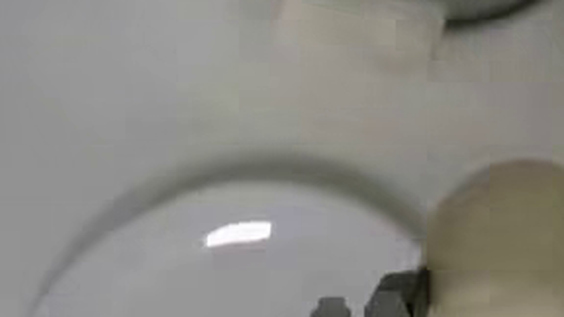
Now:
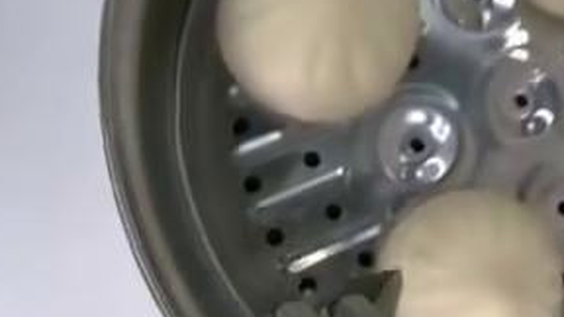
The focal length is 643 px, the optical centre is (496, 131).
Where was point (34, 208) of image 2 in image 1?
out of view
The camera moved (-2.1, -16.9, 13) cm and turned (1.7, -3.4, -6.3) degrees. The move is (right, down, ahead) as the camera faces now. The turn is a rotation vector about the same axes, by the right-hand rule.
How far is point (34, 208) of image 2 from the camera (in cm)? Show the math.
Match in image 1: out of view, so can't triangulate
Depth by eye ≈ 35.6 cm
